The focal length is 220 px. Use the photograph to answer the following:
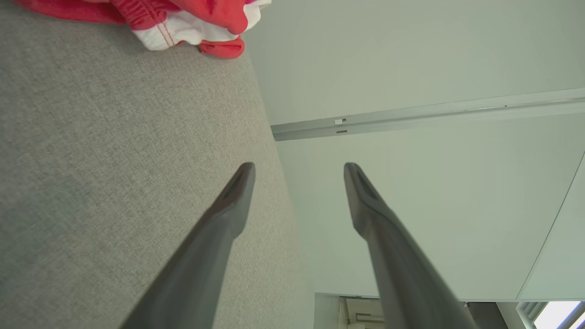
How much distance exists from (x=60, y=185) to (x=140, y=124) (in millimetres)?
60

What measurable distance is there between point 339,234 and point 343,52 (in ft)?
2.35

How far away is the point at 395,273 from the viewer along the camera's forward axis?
6.4 cm

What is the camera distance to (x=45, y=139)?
102 mm

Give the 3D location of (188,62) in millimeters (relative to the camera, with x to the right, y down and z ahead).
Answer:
(-95, -88, 206)

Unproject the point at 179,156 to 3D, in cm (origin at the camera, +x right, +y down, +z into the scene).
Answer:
(-9.3, 0.0, 18.5)

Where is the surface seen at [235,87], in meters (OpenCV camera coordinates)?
(-0.073, -0.091, 0.293)

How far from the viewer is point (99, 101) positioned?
0.13m

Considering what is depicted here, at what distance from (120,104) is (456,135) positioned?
763 mm

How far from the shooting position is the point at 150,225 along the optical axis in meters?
0.15

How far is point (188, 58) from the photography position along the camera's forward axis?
20.5 centimetres

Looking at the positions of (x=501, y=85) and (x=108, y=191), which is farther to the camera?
(x=501, y=85)

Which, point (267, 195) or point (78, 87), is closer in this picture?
point (78, 87)

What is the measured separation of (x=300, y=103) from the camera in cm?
68.1

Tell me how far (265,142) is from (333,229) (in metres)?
0.69

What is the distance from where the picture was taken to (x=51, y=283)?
10.1cm

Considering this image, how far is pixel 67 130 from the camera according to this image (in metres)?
0.11

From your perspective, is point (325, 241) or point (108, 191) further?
point (325, 241)

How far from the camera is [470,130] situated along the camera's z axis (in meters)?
0.61

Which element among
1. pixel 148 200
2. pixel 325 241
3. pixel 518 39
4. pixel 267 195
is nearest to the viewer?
pixel 148 200

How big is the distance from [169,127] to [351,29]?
1.734ft

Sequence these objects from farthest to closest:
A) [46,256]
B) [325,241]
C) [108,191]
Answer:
[325,241]
[108,191]
[46,256]

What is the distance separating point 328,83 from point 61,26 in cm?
58.5
